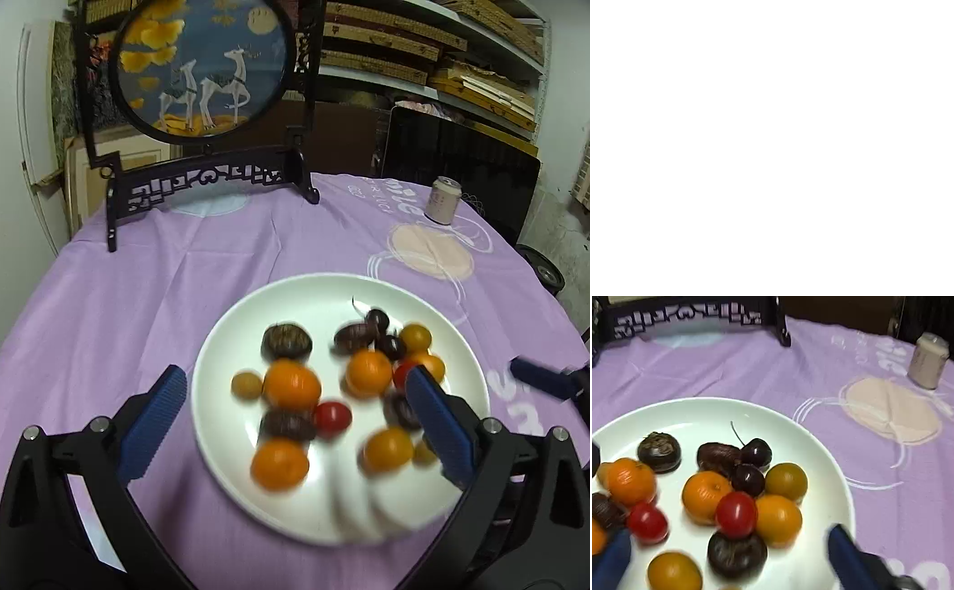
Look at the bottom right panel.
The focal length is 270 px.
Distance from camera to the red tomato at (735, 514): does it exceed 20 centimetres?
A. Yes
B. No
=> B.
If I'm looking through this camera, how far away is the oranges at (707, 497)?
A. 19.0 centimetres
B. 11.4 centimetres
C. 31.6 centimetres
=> A.
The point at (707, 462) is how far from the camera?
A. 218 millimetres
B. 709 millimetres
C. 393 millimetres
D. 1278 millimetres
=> A.
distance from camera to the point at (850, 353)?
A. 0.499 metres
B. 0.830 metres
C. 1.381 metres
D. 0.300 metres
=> A.
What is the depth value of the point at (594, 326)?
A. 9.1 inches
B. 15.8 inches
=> B.
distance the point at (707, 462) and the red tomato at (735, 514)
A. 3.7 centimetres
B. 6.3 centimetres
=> B.
